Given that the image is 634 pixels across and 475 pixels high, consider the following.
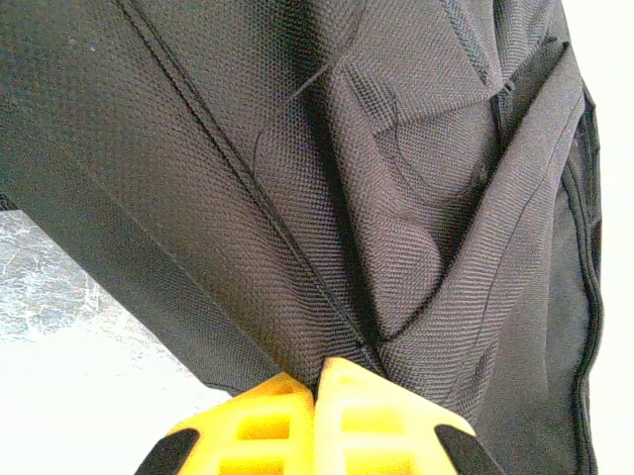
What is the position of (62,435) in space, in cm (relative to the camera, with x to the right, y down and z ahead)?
(-11.7, 9.3, 18.1)

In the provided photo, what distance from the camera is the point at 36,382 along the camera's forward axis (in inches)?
6.86

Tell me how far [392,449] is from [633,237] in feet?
2.383

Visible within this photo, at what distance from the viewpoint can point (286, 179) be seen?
0.363 ft

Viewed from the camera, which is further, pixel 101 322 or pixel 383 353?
pixel 101 322

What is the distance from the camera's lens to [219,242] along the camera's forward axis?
9.2 centimetres

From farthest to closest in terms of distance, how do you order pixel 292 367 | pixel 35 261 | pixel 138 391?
pixel 138 391
pixel 35 261
pixel 292 367

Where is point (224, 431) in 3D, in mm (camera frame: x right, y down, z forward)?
(-15, 34, 67)

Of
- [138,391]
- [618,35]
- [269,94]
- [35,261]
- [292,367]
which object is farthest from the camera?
[618,35]

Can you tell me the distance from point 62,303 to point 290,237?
0.134 meters

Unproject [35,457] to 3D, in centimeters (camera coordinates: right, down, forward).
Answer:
(-12.6, 10.0, 17.6)

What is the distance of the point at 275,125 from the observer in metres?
0.113

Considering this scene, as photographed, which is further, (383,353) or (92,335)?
(92,335)

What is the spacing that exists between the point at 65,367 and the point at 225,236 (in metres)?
0.143

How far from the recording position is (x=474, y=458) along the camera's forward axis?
0.058 metres

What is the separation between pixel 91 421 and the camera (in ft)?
0.616

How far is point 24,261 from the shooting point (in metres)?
0.170

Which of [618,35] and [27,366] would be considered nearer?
[27,366]

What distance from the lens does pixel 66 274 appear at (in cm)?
17.9

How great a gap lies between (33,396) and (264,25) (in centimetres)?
18.5

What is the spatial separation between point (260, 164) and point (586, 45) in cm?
60.4

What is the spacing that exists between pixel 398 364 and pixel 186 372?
0.145 meters

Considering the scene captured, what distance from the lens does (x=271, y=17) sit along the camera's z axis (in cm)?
11.6
